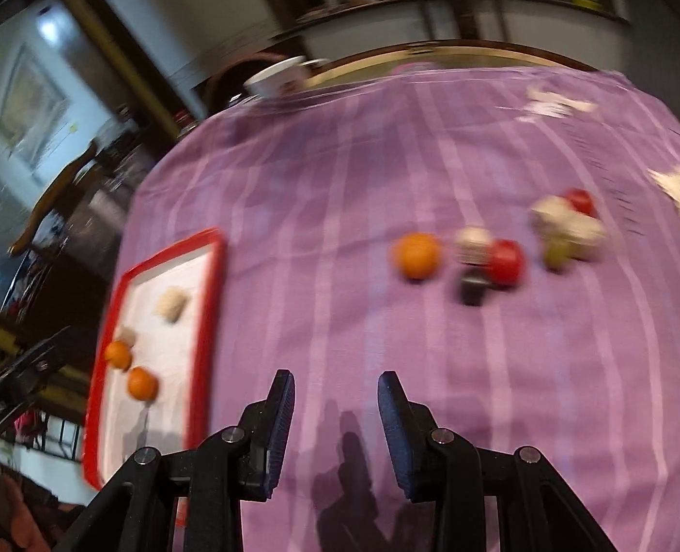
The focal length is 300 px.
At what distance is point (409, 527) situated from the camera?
0.125m

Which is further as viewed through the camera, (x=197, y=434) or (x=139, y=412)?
(x=139, y=412)

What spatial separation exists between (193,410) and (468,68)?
0.635 meters

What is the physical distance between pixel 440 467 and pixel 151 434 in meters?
0.287

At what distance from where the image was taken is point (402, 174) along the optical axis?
0.283 metres

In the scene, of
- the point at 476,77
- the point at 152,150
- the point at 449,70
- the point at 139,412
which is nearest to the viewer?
the point at 139,412

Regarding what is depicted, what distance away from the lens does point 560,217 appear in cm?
17.9

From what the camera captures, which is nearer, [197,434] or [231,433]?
[231,433]

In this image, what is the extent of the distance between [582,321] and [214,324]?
0.998ft

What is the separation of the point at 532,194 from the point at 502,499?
0.255m

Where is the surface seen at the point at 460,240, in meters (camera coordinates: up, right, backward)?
(0.028, 0.090, -0.207)

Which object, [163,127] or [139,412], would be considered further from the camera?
[163,127]

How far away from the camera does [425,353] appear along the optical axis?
7.25 inches

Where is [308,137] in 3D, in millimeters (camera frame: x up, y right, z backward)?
(209, -46, -410)

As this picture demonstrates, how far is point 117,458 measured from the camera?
0.711 ft

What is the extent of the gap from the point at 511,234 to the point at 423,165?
116 millimetres

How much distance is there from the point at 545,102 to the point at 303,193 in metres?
0.358

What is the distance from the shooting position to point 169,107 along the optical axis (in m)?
1.356

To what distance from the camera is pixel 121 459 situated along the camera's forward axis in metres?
0.215

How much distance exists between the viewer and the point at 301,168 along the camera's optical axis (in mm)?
359

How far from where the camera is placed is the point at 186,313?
0.291 meters

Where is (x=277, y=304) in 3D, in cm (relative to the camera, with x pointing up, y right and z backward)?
(-2.4, -5.4, -25.1)

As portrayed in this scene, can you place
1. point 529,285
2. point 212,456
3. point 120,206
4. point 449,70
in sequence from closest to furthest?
point 212,456, point 529,285, point 449,70, point 120,206
